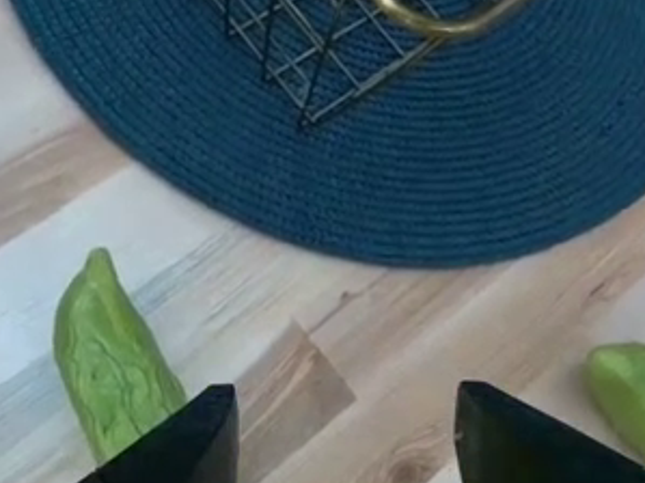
Looking at point <369, 192> and point <29, 300>, the one further back is point <369, 192>.
Measured from the camera, point <171, 195> is 28.5 centimetres away.
Measured in 3D, the distance from point <581, 287> to point <171, 195> is 18.8 centimetres.
Measured from the camera, point <581, 287> is 32.4 centimetres away.
The camera is separated from point <108, 83> by 29.1 centimetres.
The depth at point <264, 406> is 27.0 centimetres.
